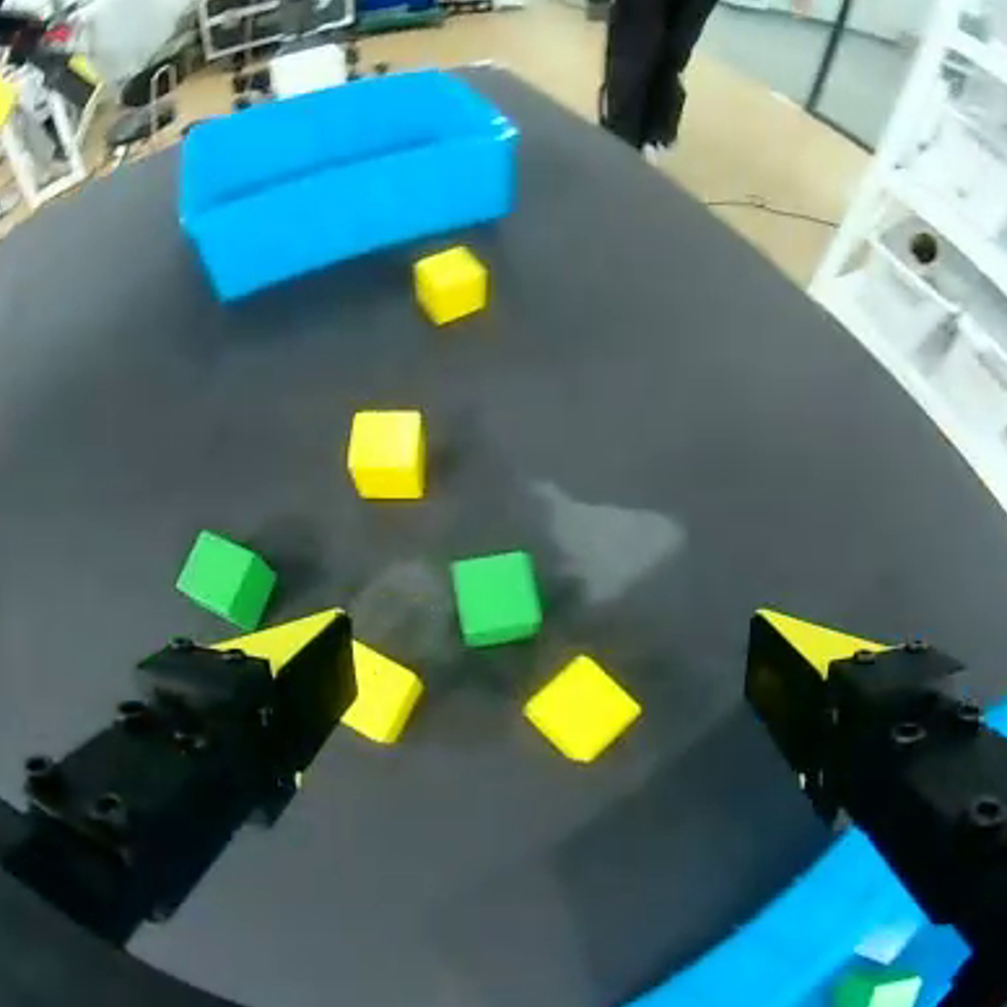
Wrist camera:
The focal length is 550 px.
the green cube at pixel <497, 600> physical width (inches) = 1.2
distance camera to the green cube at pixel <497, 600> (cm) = 19.8
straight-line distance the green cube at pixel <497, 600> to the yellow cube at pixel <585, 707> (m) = 0.052
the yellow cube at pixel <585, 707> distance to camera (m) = 0.178
